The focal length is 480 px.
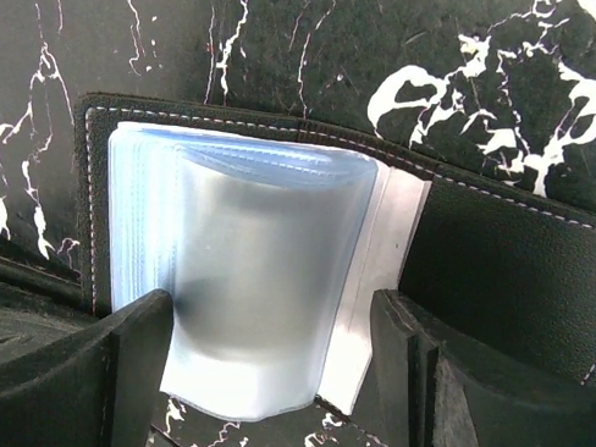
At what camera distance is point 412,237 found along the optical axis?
13.7 centimetres

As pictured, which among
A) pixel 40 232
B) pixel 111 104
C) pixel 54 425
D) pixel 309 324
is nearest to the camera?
pixel 54 425

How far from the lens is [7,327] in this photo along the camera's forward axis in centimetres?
13.4

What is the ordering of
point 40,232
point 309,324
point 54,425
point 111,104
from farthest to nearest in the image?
point 40,232, point 309,324, point 111,104, point 54,425

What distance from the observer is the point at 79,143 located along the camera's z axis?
127mm

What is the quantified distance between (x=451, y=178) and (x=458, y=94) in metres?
0.02

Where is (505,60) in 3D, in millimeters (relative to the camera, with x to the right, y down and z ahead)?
(49, -38, 114)

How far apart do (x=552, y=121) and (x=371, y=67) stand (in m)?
0.05

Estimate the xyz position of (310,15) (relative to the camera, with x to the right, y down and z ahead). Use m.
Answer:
(0.004, -0.057, 0.134)

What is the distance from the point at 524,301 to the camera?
0.419 feet

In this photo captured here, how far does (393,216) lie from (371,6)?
0.183 feet

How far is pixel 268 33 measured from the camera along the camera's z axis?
14.2 cm

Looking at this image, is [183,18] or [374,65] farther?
[183,18]

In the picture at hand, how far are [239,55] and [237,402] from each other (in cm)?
10.9

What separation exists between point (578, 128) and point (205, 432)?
0.676 feet

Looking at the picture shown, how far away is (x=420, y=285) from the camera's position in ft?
0.46

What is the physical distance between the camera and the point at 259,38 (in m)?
0.14

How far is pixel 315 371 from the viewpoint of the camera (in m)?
0.16

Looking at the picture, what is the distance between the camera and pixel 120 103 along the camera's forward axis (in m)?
0.12

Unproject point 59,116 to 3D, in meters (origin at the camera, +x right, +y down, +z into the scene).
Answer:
(-0.101, -0.045, 0.203)

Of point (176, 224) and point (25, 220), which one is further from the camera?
point (25, 220)

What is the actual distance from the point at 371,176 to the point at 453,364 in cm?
6.4
